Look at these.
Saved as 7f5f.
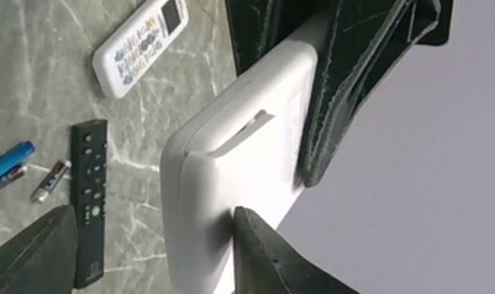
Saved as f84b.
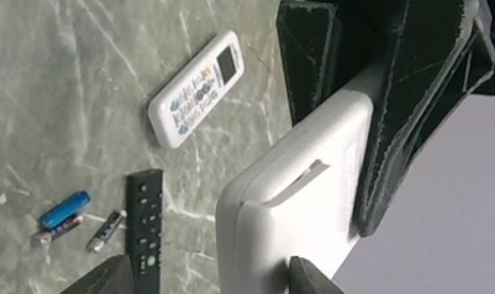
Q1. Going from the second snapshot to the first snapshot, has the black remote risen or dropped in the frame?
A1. risen

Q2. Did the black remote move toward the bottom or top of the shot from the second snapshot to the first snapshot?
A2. top

